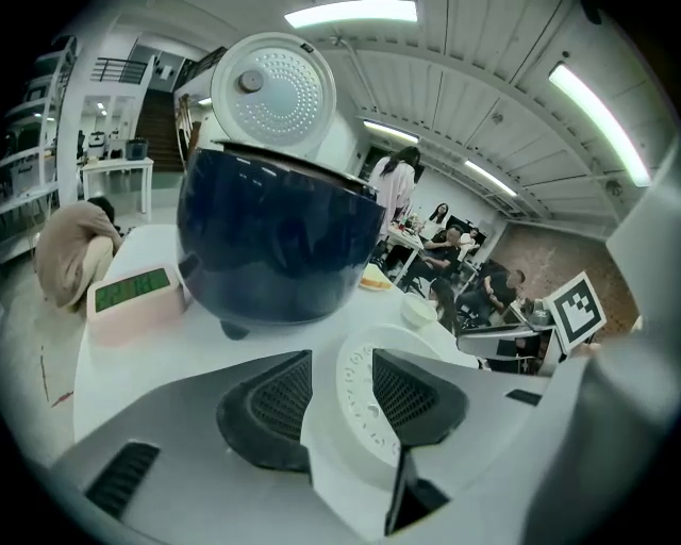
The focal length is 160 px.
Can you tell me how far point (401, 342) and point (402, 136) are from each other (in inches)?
147.52

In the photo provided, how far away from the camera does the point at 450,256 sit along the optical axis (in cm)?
200.9

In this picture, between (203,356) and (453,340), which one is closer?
(203,356)

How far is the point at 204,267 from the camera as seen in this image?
0.368 ft

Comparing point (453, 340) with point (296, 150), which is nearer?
point (296, 150)

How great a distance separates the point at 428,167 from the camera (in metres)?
3.73

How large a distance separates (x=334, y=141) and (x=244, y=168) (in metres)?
3.82

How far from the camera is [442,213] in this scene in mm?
2884

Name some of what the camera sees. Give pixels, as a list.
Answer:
- tray (356, 426)

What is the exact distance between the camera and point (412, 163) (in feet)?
3.95

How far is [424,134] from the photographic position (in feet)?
8.04

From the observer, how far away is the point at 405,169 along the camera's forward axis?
1.17 meters

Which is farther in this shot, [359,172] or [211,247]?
[359,172]

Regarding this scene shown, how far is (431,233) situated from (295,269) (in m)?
3.35

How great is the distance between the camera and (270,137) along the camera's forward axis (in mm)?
245

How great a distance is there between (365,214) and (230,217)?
0.11m

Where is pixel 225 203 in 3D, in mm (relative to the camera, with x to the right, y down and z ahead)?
(-81, -47, 92)

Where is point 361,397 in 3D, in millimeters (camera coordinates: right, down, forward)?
(26, 168, 182)
